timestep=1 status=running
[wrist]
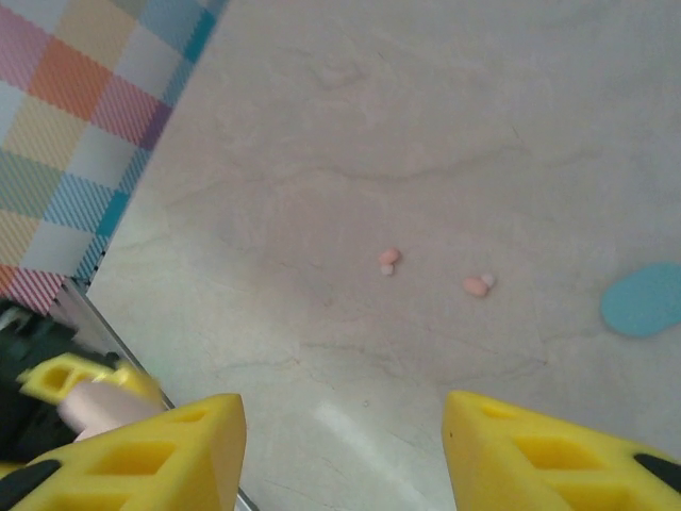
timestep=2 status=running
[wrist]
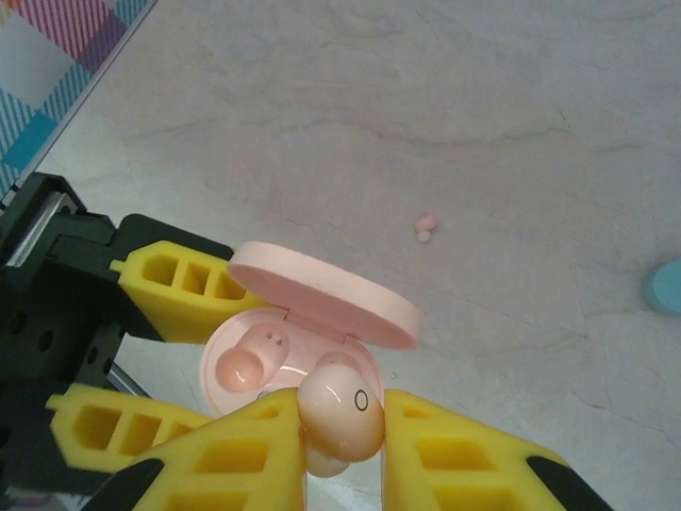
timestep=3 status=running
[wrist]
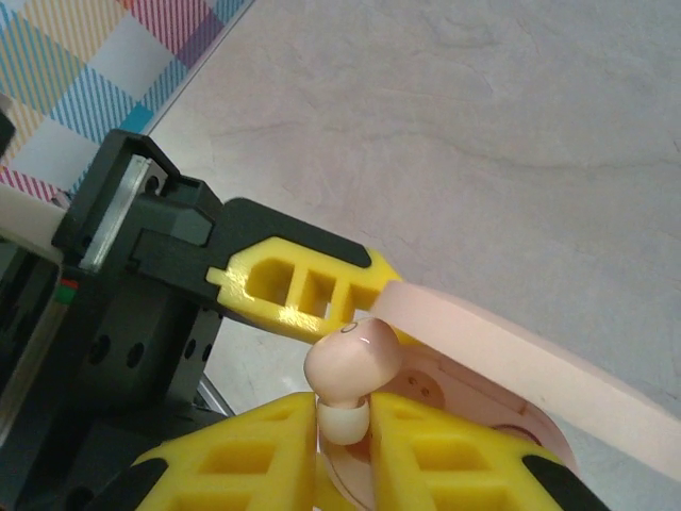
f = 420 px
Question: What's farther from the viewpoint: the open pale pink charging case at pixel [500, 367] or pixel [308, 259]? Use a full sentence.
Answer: Of the open pale pink charging case at pixel [500, 367] and pixel [308, 259], the one with the larger depth is pixel [308, 259].

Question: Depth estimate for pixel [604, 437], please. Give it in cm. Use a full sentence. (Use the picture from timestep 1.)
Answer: Pixel [604, 437] is at a depth of 6.8 cm.

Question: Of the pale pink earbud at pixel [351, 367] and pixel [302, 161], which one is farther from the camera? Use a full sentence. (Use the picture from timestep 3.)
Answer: Of pixel [302, 161] and the pale pink earbud at pixel [351, 367], the one farther from the camera is pixel [302, 161].

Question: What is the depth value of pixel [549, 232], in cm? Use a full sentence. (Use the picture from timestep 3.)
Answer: Looking through the camera, pixel [549, 232] is about 36.4 cm away.

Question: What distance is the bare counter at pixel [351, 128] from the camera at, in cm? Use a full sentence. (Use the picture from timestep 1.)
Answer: From the look of it, the bare counter at pixel [351, 128] is 47.4 cm from the camera.

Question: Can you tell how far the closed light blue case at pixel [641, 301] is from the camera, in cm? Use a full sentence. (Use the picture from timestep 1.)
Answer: In camera coordinates, the closed light blue case at pixel [641, 301] has a depth of 28.1 cm.

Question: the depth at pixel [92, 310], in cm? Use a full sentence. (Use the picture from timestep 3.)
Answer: Pixel [92, 310] appears at a camera distance of 9.1 cm.

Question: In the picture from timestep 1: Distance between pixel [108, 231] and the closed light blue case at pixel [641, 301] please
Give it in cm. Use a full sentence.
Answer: The distance separating pixel [108, 231] and the closed light blue case at pixel [641, 301] is roughly 78.5 cm.

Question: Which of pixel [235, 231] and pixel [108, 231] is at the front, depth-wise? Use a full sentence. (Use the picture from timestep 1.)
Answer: Weighing pixel [235, 231] against pixel [108, 231] for camera distance, the nearer is pixel [235, 231].

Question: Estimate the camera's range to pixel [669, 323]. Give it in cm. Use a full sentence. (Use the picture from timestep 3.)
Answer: The photo places pixel [669, 323] at a depth of 31.8 cm.

